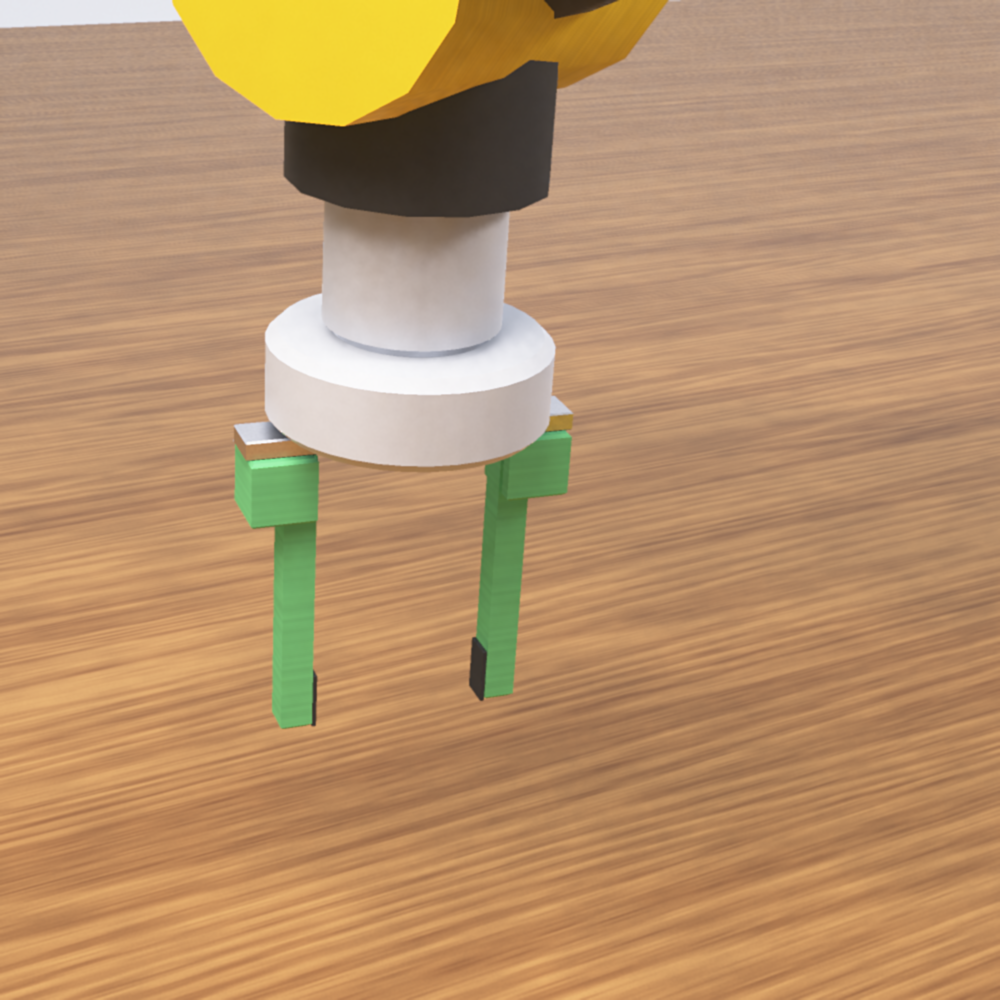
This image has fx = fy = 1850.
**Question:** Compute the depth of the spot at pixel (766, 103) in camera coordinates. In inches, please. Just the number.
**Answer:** 113.9

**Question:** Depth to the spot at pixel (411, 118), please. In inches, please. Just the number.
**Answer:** 18.6

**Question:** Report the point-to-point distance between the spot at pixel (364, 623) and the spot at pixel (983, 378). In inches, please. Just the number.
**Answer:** 23.9

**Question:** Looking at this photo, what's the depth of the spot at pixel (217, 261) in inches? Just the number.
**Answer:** 67.0

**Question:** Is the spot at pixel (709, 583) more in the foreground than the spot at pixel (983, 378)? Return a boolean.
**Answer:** true

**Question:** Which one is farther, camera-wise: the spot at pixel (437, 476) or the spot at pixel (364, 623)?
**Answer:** spot at pixel (437, 476)

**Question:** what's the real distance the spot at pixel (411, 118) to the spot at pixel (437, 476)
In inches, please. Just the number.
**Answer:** 24.6

